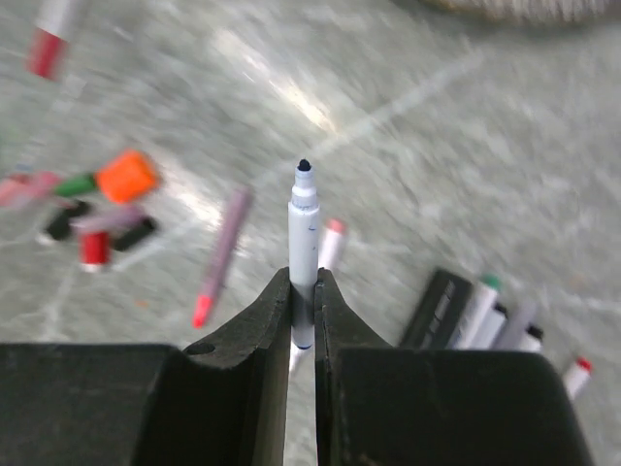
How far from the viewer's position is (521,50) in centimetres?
23.1

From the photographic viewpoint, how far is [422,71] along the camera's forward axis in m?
0.24

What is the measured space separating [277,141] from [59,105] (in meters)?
0.17

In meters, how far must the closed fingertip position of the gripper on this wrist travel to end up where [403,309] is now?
0.12

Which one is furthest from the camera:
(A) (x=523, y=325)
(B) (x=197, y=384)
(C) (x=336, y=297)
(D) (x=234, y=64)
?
(D) (x=234, y=64)

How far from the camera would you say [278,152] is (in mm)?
256

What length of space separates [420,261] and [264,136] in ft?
0.43

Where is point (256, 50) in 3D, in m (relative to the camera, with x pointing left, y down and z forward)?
(0.041, -0.120, 0.254)

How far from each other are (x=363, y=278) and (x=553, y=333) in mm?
124

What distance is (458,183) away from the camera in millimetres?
241

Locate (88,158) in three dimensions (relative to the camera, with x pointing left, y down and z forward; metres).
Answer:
(0.167, -0.052, 0.275)

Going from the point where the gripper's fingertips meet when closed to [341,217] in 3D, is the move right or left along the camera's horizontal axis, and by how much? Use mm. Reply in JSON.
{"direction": "right", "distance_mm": 21}

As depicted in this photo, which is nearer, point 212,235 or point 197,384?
point 197,384

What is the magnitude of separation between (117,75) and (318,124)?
14.9 centimetres

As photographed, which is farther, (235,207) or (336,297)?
(235,207)

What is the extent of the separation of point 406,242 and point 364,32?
0.14 m

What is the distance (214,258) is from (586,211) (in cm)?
24.1

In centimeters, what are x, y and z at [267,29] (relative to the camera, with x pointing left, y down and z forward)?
(3.3, -13.4, 25.2)

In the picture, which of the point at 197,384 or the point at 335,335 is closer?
the point at 197,384

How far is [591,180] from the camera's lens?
0.756 ft

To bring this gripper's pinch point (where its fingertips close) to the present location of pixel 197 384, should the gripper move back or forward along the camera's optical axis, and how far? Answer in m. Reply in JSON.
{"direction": "back", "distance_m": 0.108}

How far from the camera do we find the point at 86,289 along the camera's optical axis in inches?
11.11

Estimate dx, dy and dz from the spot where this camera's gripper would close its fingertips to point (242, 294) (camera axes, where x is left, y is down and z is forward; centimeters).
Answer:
(4.7, 2.6, 11.6)

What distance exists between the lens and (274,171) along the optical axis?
257 mm

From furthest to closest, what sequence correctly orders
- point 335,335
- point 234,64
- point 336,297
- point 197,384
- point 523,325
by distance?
point 234,64
point 523,325
point 336,297
point 335,335
point 197,384

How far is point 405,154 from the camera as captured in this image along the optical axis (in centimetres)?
24.5

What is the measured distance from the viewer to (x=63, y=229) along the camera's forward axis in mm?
270
